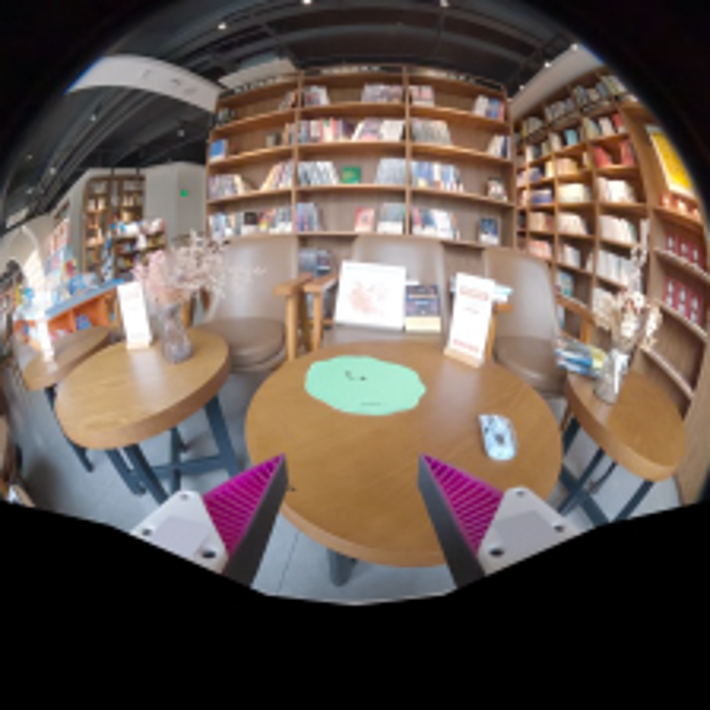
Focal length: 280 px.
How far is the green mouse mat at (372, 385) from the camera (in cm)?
57.7
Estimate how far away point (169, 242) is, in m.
5.009
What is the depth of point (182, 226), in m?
5.294
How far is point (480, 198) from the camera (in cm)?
175.8
